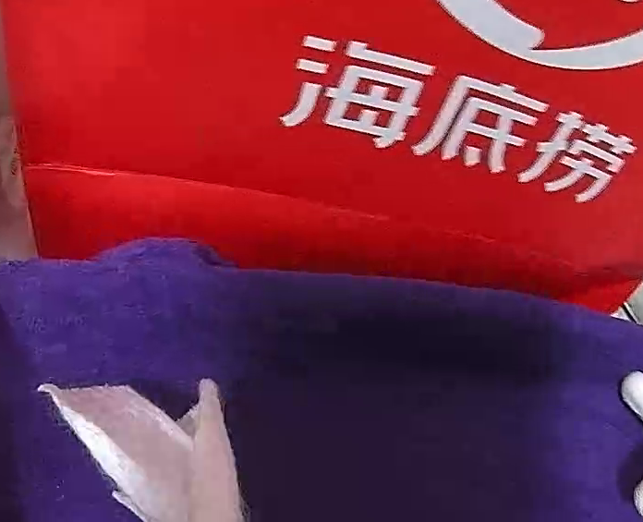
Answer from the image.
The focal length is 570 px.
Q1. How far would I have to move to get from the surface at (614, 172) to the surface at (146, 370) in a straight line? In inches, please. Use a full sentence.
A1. The vector from the surface at (614, 172) to the surface at (146, 370) has a length of 5.7 inches.

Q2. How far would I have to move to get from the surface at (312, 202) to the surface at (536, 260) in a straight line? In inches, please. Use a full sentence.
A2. The vector from the surface at (312, 202) to the surface at (536, 260) has a length of 3.1 inches.

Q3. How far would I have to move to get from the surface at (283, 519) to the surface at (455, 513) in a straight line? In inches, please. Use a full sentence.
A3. The vector from the surface at (283, 519) to the surface at (455, 513) has a length of 2.3 inches.

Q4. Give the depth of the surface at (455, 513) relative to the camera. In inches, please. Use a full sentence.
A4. The z-distance from the camera to the surface at (455, 513) is 6.4 inches.

